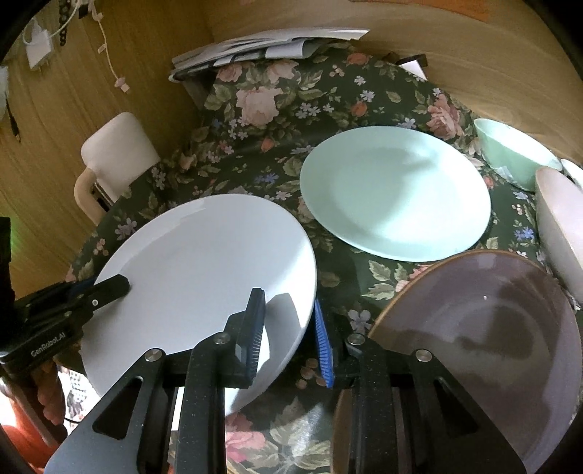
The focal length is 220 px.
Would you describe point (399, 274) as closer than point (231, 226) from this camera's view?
Yes

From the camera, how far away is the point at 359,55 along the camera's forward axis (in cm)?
16.8

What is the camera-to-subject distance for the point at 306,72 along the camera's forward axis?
192 millimetres

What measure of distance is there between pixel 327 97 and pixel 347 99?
0.023m

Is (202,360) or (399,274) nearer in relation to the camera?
(202,360)

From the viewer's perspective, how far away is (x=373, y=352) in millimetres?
68

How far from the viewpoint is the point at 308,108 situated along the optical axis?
0.226m

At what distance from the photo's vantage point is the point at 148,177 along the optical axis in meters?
0.211

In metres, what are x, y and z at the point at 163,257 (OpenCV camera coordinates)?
(-0.110, 0.014, 0.181)

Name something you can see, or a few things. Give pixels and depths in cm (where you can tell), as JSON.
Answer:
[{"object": "pale pink bowl", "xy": [561, 226]}, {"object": "floral tablecloth", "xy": [277, 120], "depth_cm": 24.5}, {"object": "mint-green plate", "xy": [394, 193], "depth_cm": 18.6}, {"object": "mint bowl", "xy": [517, 160]}, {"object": "mauve plate", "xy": [491, 327]}]

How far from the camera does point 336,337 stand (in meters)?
0.080

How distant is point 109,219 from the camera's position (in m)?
0.180

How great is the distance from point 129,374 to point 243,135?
11.12 inches

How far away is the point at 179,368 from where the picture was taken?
0.212 feet

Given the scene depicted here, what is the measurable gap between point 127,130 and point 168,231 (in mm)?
124

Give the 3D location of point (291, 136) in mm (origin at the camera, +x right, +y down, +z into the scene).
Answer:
(7, -134, 263)

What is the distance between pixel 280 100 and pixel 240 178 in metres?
0.103

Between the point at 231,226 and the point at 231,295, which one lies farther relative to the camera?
the point at 231,226
